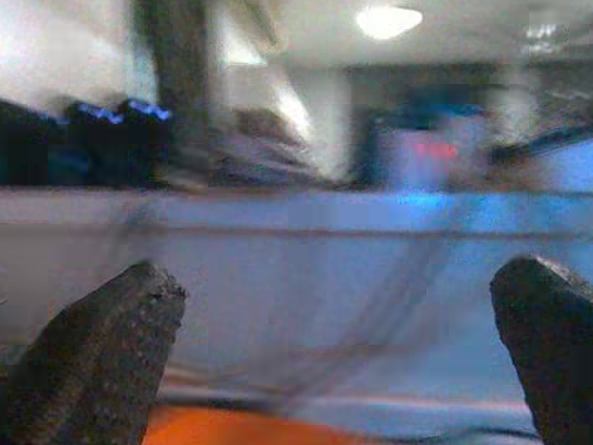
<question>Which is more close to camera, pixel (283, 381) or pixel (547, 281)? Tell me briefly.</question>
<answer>Between pixel (283, 381) and pixel (547, 281), the one more in the foreground is pixel (547, 281).</answer>
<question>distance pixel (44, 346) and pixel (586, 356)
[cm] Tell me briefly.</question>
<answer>In the real scene, pixel (44, 346) and pixel (586, 356) are separated by 7.6 cm, point to point.</answer>
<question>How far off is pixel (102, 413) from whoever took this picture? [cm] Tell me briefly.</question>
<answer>From where the picture was taken, pixel (102, 413) is about 6.7 cm away.</answer>
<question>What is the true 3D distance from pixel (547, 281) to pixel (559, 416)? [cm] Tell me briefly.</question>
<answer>The distance separating pixel (547, 281) and pixel (559, 416) is roughly 2.2 cm.</answer>
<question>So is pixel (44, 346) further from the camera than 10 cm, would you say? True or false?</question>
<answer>false</answer>
